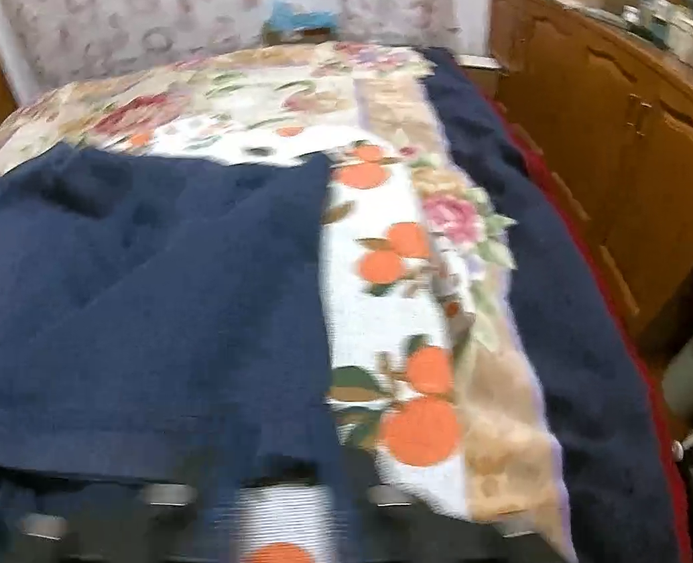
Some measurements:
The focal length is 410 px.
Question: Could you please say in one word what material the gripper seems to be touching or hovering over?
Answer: Fabric

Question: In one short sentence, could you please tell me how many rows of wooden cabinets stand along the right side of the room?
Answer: There is one row of wooden cabinets along the right side.

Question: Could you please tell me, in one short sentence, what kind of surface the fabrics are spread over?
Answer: They are spread over what looks like a bed or a large covered table.

Question: What is the distance between the camera and pixel (592,182)?
Answer: 48.6 in

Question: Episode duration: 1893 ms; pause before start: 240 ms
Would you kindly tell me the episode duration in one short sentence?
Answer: The episode duration is 1893 ms.

